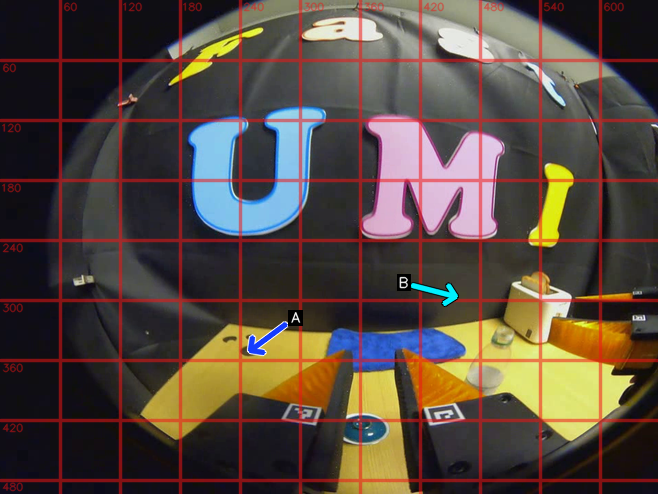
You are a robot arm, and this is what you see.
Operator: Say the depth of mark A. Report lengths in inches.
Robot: About 20.5 inches
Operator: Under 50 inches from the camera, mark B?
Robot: Yes
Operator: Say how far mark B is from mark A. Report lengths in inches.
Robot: About 23.2 inches
